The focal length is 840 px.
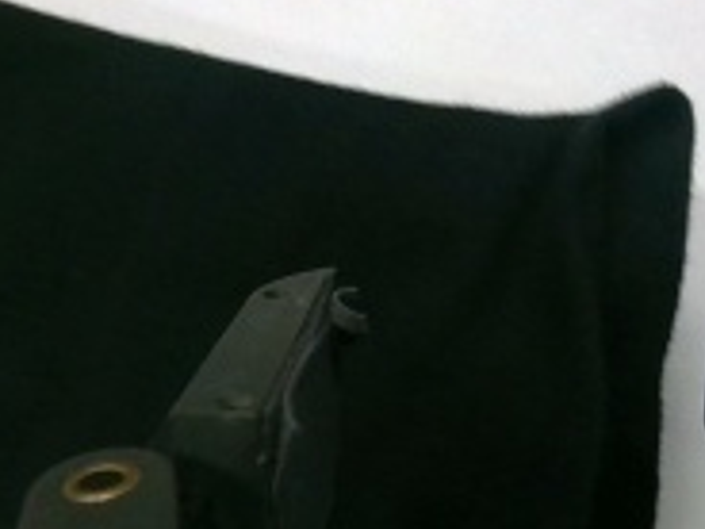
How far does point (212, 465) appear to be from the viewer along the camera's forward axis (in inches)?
2.85

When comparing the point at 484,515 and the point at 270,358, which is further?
the point at 484,515

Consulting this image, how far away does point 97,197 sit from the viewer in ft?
0.578

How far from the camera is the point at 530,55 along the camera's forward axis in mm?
190

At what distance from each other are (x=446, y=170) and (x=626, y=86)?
0.049m

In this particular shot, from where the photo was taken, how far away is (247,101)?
0.606ft

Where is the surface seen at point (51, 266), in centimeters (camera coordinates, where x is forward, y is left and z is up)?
(16.8, 5.7, 0.0)

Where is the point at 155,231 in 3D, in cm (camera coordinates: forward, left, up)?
(17.1, 3.8, 0.6)

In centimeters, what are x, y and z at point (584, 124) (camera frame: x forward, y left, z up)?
(17.3, -4.9, 3.0)

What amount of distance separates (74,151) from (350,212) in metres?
0.060

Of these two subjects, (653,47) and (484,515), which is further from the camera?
(653,47)

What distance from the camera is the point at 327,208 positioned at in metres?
0.169

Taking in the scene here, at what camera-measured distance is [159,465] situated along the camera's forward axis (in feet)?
0.231

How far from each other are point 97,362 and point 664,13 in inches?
5.86

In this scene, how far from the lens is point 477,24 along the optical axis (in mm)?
197

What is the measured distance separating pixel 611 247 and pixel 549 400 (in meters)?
0.041

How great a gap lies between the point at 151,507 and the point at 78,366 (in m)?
0.091

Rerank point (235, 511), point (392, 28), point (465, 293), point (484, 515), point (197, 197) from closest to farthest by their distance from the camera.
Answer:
point (235, 511)
point (484, 515)
point (465, 293)
point (197, 197)
point (392, 28)

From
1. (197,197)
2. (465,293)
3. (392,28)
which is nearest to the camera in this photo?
(465,293)

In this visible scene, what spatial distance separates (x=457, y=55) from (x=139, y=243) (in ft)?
0.269

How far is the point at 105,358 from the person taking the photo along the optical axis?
152mm

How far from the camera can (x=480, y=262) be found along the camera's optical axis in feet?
0.515

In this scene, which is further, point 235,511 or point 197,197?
point 197,197
